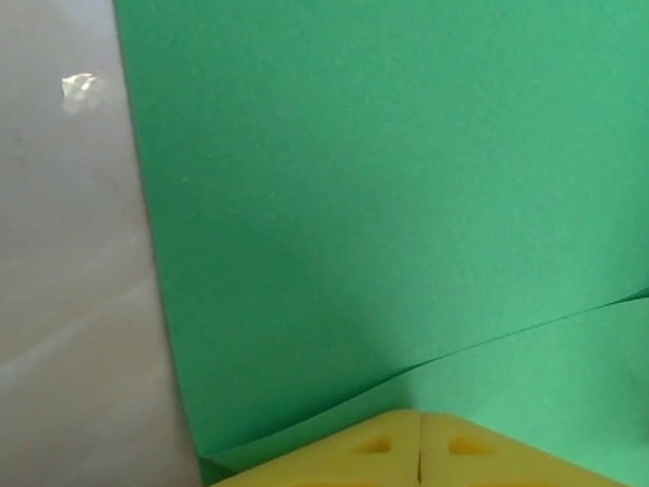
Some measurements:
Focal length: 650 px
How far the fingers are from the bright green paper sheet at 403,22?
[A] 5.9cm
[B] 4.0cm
A
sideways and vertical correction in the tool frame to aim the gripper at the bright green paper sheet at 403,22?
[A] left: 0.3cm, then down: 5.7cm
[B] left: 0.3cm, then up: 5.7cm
B
